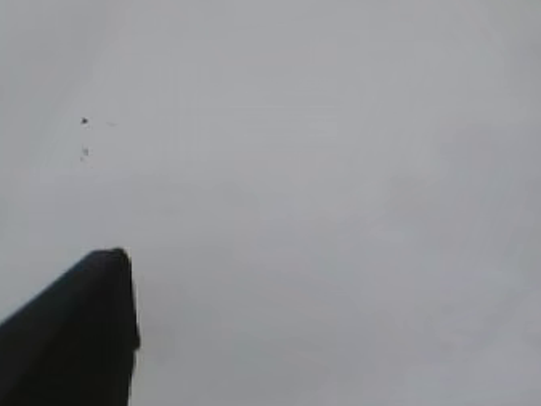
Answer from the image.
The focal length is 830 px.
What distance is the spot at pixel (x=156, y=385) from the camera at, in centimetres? 37.3 centimetres
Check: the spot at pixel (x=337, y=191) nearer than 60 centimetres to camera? Yes
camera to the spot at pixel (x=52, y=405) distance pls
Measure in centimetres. 9.9 centimetres
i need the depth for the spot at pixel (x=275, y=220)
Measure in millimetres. 404 millimetres
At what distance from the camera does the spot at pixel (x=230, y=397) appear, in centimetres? 36.6 centimetres
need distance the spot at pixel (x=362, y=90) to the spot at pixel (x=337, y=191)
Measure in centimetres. 6.3 centimetres
